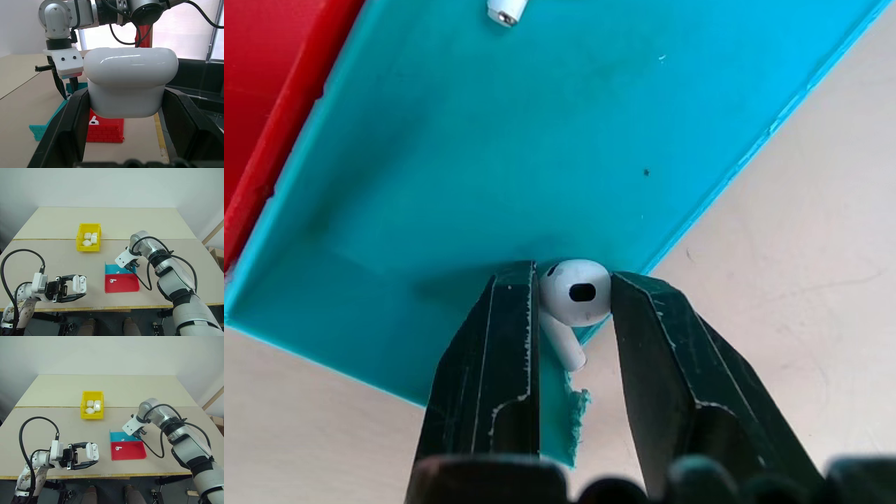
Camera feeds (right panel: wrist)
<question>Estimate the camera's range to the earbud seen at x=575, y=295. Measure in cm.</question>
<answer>It's roughly 9.7 centimetres from the lens.</answer>
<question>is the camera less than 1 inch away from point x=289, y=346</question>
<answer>nope</answer>
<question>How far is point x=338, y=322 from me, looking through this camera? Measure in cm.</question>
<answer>Somewhere near 8.5 centimetres.</answer>
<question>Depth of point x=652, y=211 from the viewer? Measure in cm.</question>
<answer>Its depth is about 10.3 centimetres.</answer>
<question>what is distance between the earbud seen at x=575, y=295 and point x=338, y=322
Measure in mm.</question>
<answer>48 millimetres</answer>
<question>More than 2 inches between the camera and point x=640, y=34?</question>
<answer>yep</answer>
